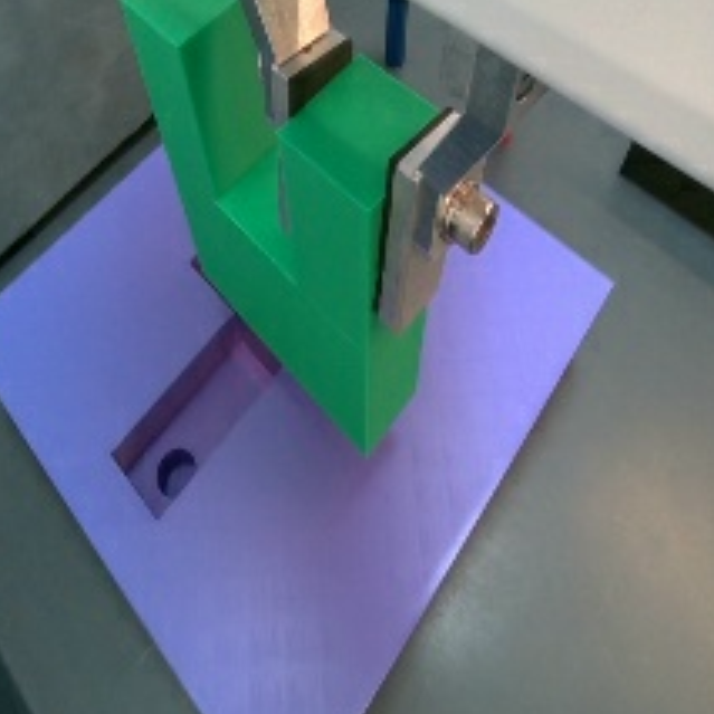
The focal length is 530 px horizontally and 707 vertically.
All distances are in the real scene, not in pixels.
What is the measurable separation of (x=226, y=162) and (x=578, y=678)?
0.226 metres

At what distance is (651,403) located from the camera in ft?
0.983

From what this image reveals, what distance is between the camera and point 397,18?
381 mm

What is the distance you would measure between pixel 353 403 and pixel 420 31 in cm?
33.0

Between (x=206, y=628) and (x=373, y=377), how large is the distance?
0.338ft

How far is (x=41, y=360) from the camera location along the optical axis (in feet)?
0.791

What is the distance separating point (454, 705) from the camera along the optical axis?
239mm

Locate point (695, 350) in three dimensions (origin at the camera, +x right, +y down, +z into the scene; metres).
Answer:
(0.195, -0.003, 0.314)

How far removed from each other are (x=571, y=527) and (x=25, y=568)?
0.915ft

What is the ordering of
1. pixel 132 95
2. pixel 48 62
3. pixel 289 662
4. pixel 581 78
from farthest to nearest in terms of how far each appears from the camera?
pixel 132 95, pixel 48 62, pixel 289 662, pixel 581 78

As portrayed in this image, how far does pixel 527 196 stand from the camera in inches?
14.11

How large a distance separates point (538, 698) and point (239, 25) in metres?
0.240

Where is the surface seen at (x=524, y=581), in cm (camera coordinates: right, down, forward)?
(8.1, 8.2, 26.1)

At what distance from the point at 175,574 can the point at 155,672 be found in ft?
0.202

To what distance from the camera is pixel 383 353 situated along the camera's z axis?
160 millimetres

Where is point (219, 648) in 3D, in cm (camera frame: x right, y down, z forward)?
(-5.2, 8.3, 19.5)

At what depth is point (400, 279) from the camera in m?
0.125

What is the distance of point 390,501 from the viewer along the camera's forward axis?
0.219 metres

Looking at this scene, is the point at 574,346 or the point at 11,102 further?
the point at 11,102

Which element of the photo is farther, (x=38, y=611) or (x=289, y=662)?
(x=38, y=611)

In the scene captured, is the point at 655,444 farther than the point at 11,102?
No

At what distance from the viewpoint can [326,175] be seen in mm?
120

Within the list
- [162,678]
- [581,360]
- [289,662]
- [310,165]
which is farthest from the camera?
[581,360]
